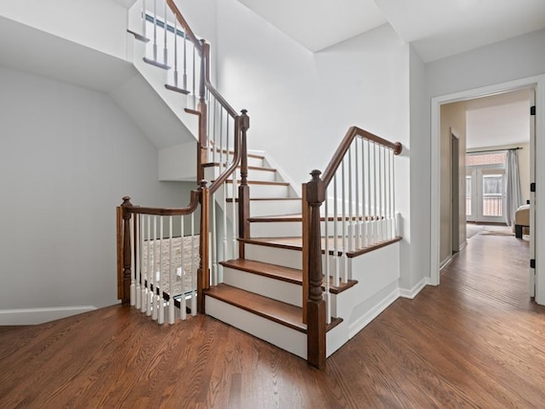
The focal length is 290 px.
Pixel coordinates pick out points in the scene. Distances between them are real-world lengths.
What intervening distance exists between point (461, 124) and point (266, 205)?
3818 mm

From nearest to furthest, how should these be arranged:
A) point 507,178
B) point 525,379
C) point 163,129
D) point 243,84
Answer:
point 525,379
point 163,129
point 243,84
point 507,178

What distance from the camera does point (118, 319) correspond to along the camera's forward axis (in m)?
2.34

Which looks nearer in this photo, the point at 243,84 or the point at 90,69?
the point at 90,69

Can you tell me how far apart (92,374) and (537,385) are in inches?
92.3

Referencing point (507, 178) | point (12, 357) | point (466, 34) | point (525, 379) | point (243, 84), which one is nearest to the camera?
point (525, 379)

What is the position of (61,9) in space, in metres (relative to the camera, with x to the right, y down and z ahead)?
(-1.80, -1.67, 2.48)

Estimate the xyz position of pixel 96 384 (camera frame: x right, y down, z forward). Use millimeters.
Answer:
(-929, 949, 1526)

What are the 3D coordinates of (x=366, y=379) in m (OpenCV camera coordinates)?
(0.50, 0.93, 1.53)

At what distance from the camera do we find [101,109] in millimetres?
3685

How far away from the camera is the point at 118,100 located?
12.2ft

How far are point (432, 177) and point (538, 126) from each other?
0.92 metres

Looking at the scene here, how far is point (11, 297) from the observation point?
3.17 meters

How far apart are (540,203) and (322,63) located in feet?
8.45

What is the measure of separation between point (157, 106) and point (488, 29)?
3350 mm

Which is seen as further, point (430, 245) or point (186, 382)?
point (430, 245)

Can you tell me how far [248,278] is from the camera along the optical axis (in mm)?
2389

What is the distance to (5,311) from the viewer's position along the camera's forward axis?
313 cm

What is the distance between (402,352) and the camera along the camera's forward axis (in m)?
1.78

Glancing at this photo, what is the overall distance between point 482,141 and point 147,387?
9821 mm

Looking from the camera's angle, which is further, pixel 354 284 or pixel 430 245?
pixel 430 245

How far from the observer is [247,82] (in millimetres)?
4414

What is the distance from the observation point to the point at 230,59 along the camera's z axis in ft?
15.7
